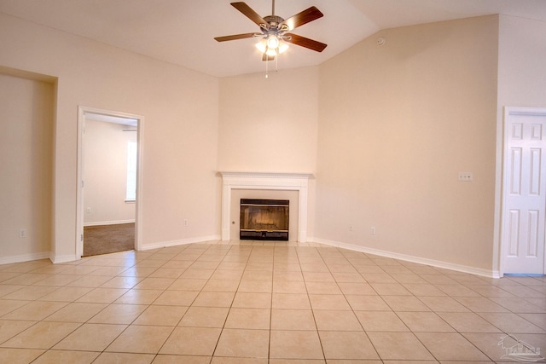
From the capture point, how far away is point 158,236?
169 inches

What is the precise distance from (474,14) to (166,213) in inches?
210

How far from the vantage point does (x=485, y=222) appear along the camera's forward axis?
3.28 metres

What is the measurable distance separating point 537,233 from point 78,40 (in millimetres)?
6716

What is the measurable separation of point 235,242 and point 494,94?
14.8 ft

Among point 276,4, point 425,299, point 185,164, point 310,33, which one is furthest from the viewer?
point 185,164

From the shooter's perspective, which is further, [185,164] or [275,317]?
[185,164]

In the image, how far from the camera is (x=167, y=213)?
4.38 meters

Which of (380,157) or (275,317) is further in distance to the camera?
(380,157)

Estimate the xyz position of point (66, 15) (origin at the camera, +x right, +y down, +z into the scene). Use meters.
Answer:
(-2.53, -2.04, 3.08)

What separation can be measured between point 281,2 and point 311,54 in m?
1.39

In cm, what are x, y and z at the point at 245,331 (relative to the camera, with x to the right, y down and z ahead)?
(-22, 117, 197)

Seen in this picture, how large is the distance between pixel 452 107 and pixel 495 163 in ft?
2.96

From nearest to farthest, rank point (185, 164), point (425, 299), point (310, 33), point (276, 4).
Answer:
point (425, 299) → point (276, 4) → point (310, 33) → point (185, 164)

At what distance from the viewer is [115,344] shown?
178 centimetres

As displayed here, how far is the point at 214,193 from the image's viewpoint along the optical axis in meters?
4.96

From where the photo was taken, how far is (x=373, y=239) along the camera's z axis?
417 cm

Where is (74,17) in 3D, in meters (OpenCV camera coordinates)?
(-2.47, -2.05, 3.12)

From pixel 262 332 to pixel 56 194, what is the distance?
333 centimetres

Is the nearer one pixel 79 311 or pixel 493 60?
pixel 79 311

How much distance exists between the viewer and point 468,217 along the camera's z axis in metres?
3.37

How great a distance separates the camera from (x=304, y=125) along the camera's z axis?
16.0 feet

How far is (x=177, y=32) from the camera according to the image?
11.6 feet
